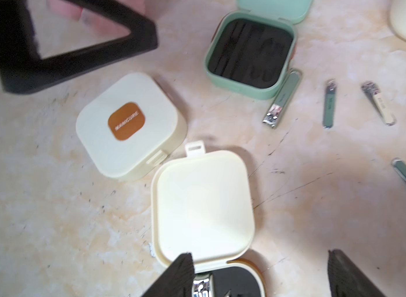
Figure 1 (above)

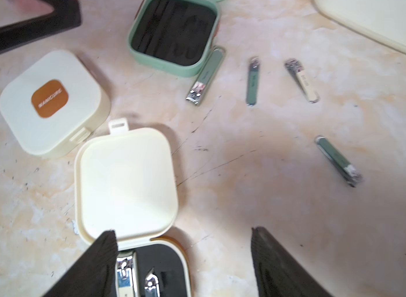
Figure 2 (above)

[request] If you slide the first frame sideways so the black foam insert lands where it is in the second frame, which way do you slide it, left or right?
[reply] Left.
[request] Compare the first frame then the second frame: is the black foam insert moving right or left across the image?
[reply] Left.
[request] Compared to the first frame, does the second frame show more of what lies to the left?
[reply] No.
